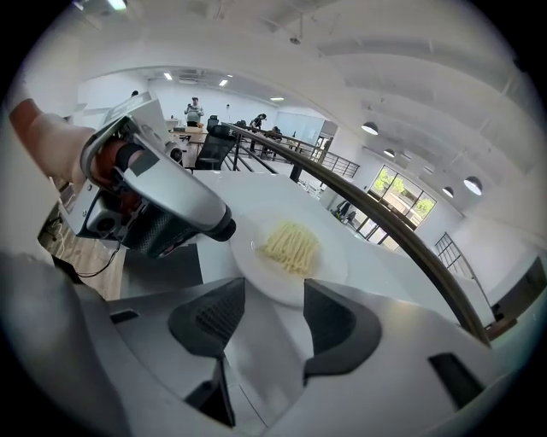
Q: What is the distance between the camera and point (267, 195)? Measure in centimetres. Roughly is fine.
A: 27 cm
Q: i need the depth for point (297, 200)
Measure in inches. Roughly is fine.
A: 11 in
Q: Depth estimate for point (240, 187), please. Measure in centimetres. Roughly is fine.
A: 27 cm
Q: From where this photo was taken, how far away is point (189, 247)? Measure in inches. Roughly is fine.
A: 15 in
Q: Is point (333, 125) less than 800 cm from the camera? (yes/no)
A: Yes
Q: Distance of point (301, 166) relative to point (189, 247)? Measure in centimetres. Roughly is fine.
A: 78 cm
